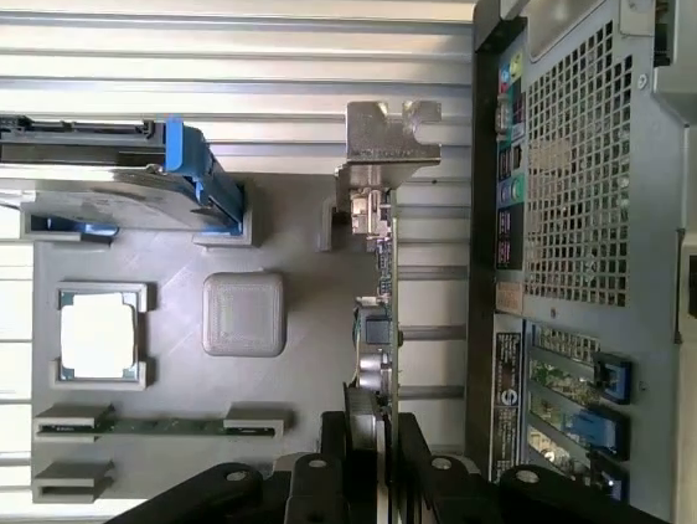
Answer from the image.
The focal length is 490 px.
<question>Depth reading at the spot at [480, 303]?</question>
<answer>30.3cm</answer>
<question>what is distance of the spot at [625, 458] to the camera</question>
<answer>17.1cm</answer>
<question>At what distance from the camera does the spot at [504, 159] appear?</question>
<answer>29.3cm</answer>
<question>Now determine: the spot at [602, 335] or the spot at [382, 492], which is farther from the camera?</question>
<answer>the spot at [602, 335]</answer>
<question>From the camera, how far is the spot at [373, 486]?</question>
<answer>12.8cm</answer>
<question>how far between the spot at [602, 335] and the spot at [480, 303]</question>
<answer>11.4cm</answer>
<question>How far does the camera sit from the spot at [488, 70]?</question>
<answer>30.2cm</answer>
